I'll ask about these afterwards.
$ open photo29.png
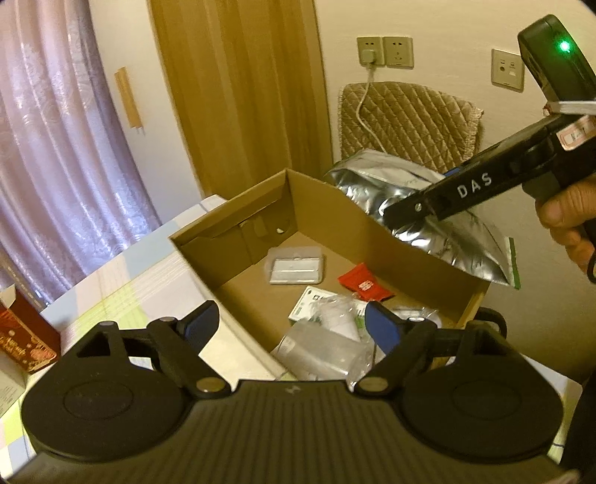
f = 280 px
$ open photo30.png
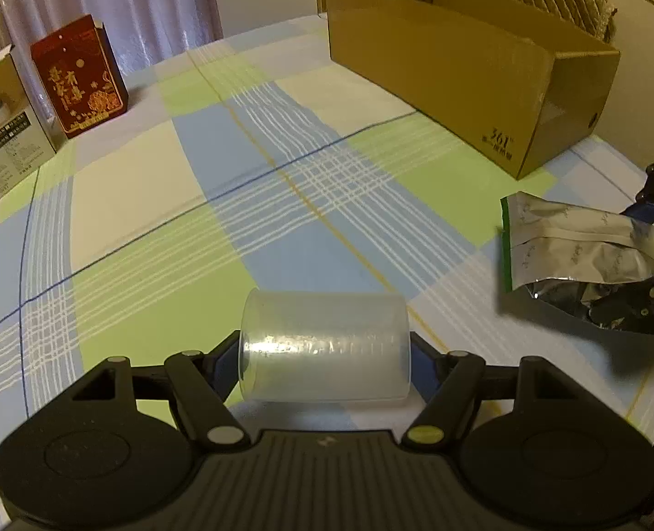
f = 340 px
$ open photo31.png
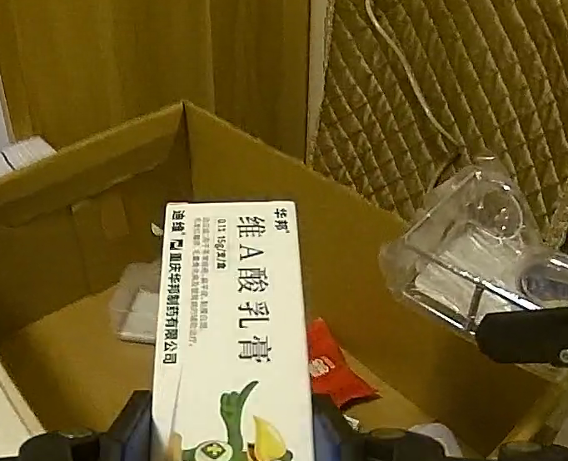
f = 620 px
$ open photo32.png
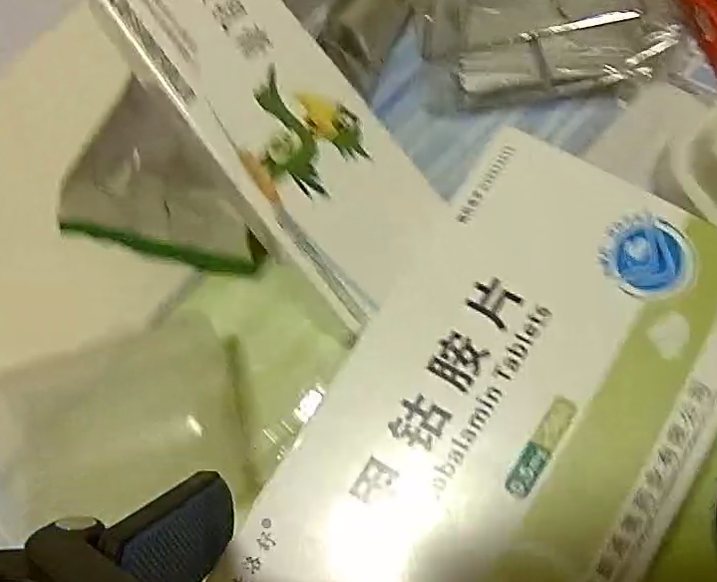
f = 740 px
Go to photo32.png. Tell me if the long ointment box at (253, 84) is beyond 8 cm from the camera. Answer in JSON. {"result": true}
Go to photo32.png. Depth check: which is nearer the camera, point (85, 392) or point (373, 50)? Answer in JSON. {"result": "point (85, 392)"}
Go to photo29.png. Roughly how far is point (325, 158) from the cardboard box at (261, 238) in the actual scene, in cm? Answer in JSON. {"result_cm": 57.1}
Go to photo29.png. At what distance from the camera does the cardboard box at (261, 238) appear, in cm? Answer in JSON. {"result_cm": 44.0}
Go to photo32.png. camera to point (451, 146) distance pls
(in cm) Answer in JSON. {"result_cm": 22.6}
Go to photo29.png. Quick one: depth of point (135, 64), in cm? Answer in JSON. {"result_cm": 53.7}
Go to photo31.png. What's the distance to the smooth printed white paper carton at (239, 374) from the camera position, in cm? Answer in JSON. {"result_cm": 13.8}
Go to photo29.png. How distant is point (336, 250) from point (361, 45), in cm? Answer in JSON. {"result_cm": 57.8}
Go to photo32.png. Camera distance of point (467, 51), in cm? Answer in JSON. {"result_cm": 23.6}
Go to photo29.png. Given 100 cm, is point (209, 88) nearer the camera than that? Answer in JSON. {"result": true}
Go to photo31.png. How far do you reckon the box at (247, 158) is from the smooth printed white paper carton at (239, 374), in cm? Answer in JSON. {"result_cm": 28.3}
